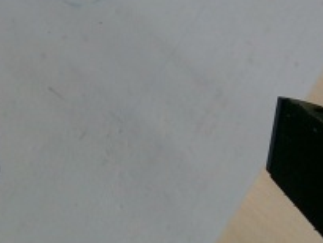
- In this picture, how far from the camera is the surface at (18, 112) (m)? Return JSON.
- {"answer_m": 0.251}
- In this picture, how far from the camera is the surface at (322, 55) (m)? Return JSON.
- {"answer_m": 0.341}
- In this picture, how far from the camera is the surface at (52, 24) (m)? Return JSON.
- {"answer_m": 0.259}
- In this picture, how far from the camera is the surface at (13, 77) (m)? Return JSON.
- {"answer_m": 0.249}
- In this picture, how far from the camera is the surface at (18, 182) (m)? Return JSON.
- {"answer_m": 0.251}
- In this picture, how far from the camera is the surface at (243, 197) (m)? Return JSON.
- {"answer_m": 0.313}
